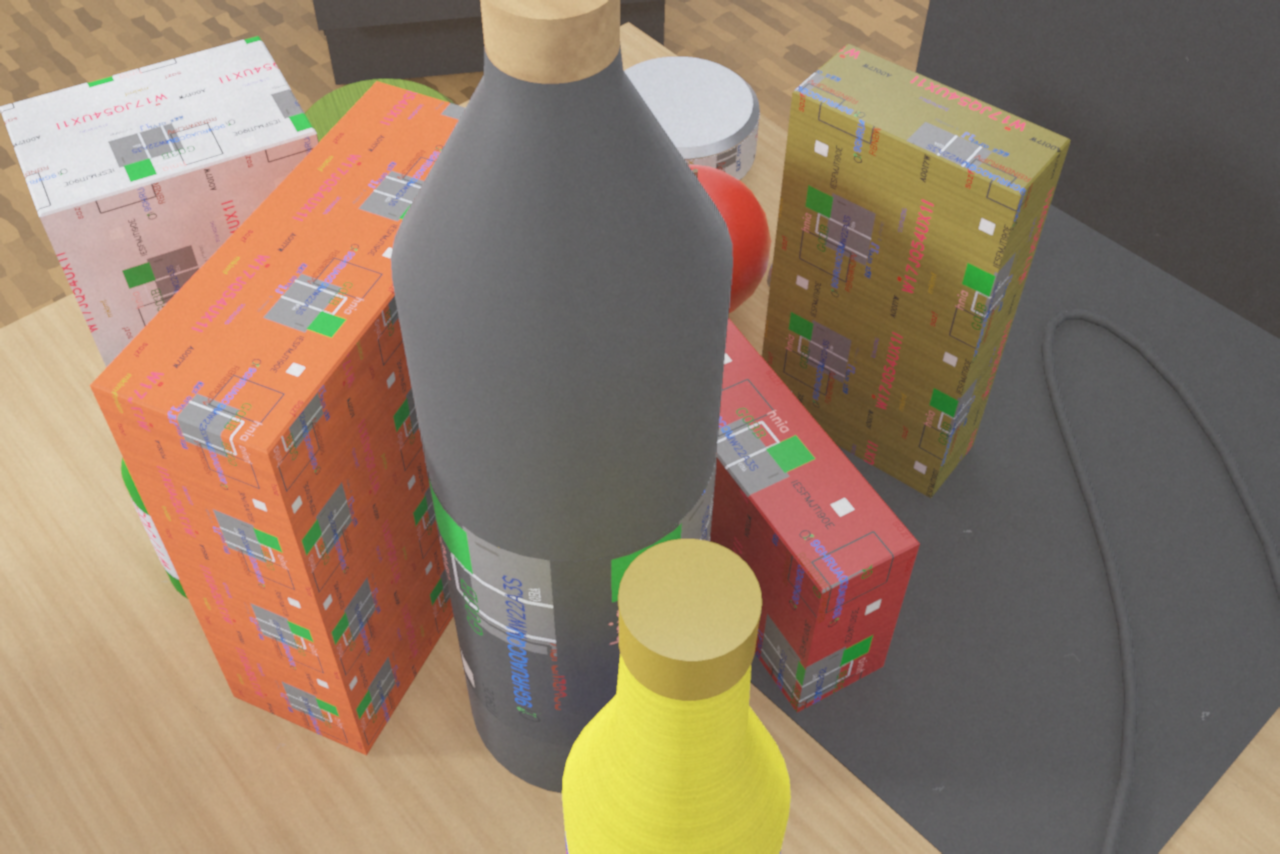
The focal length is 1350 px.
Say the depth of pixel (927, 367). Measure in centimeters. 53.4
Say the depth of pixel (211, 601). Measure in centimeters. 46.0
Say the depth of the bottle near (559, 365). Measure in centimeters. 31.8
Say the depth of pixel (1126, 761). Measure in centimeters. 50.3
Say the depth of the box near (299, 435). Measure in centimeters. 37.9
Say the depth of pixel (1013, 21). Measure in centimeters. 99.2
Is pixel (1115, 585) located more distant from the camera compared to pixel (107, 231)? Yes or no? Yes.
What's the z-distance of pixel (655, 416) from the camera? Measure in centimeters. 34.1
